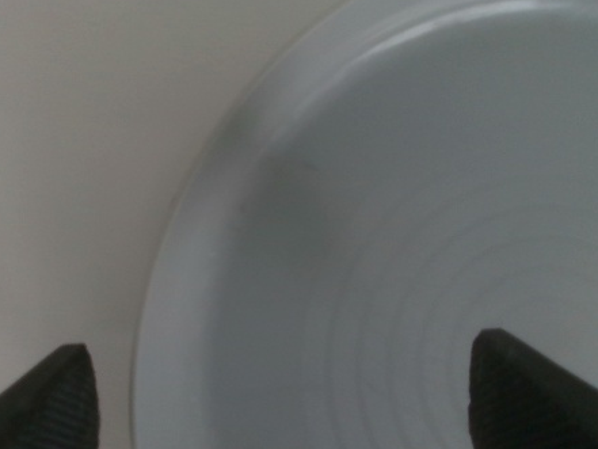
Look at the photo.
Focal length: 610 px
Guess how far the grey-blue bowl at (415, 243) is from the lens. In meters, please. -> 0.156
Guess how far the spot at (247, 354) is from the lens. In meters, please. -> 0.149
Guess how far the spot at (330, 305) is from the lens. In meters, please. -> 0.153
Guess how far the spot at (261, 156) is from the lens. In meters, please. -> 0.150
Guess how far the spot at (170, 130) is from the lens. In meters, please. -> 0.150
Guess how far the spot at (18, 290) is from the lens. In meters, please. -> 0.146
